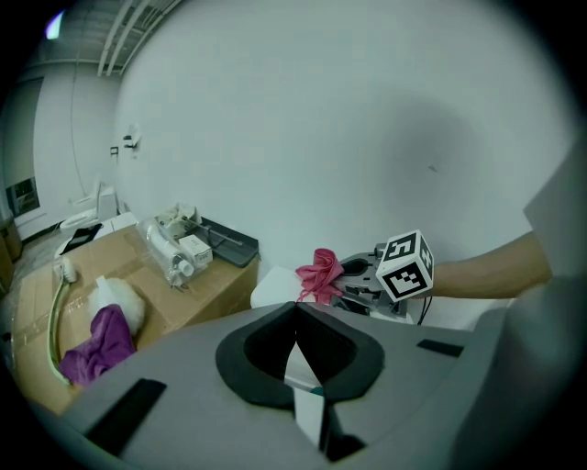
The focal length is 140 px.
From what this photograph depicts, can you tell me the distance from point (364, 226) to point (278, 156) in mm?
291

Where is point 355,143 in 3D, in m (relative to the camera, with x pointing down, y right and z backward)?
(-0.207, 0.140, -0.273)

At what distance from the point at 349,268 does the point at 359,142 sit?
0.29 m

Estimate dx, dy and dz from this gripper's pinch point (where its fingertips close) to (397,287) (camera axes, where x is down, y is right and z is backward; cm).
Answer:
(2.6, 14.2, -5.8)

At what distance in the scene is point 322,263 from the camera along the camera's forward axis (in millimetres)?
280

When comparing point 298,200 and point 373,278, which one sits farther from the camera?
point 298,200

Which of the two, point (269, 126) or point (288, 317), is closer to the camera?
point (288, 317)

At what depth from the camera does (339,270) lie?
264 millimetres

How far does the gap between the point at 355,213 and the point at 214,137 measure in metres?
0.52

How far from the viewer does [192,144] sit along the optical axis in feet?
1.40

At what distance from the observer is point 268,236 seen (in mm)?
442

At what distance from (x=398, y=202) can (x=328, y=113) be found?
0.27m

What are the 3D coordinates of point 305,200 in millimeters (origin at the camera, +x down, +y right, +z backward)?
(-87, 29, -361)

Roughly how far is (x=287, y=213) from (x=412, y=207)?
1.069ft

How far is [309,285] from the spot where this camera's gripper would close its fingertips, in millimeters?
187

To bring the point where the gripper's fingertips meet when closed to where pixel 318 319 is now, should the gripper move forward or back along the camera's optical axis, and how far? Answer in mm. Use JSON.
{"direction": "back", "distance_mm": 33}

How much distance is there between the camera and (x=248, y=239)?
0.47 metres

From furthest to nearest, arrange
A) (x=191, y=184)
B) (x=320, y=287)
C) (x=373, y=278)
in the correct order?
(x=191, y=184) → (x=320, y=287) → (x=373, y=278)

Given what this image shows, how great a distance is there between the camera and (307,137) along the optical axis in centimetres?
30.3

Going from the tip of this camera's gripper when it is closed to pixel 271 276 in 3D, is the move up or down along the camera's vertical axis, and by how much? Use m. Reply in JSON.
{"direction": "down", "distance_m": 0.044}

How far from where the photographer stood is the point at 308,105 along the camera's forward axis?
271 mm

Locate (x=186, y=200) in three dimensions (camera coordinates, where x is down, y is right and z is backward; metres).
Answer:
(-0.152, -0.498, -0.537)

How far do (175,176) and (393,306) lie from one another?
2.964 feet

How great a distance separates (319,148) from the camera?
30.4 centimetres

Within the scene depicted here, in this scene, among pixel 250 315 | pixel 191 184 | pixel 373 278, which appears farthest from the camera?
pixel 191 184

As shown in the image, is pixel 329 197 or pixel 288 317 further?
pixel 329 197

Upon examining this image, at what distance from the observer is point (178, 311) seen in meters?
0.23
